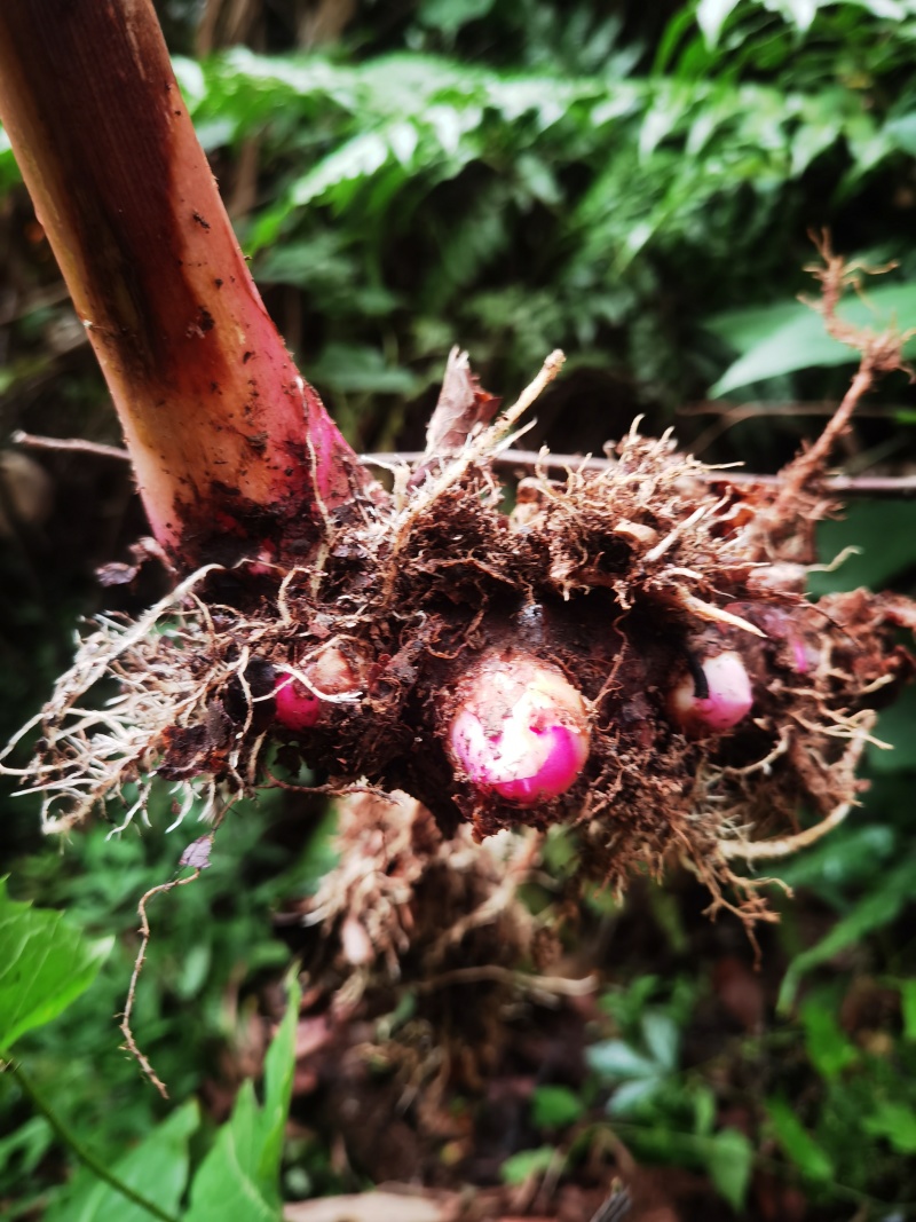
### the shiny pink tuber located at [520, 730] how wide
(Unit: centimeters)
2.5

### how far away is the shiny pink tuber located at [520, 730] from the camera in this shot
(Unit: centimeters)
14.7

